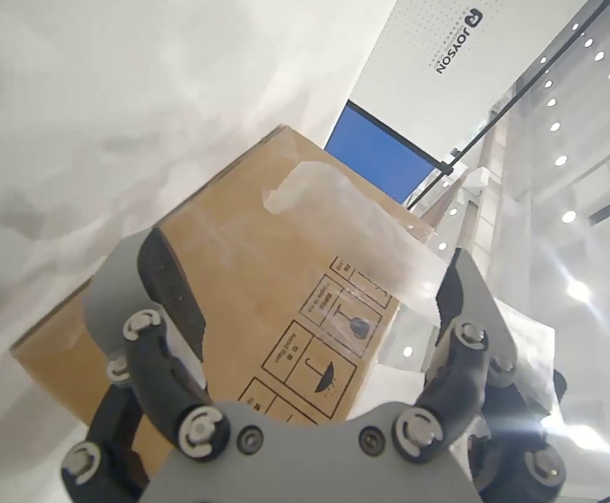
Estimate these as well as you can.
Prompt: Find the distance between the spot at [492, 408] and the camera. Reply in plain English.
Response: It's roughly 0.074 m from the lens.

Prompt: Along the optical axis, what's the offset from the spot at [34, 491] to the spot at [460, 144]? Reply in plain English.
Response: The spot at [460, 144] is 1.836 m farther back.

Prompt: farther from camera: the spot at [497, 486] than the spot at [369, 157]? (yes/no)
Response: No

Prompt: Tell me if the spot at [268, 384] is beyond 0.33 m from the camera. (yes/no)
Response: No

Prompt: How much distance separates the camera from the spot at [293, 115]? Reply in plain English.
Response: That's 0.254 m.

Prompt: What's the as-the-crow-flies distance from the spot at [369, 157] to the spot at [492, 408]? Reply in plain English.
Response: Looks like 2.741 m.

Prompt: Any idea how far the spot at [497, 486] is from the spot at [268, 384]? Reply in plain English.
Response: That's roughly 0.115 m.

